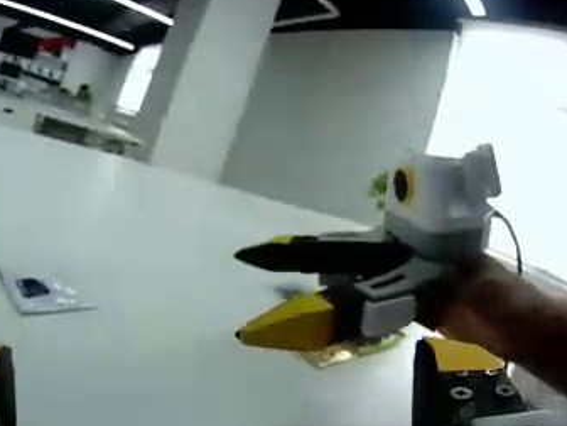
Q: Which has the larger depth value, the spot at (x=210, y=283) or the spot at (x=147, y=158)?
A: spot at (x=147, y=158)
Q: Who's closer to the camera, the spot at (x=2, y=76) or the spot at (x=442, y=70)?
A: spot at (x=442, y=70)
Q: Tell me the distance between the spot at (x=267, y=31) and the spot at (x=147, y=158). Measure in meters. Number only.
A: 1.62
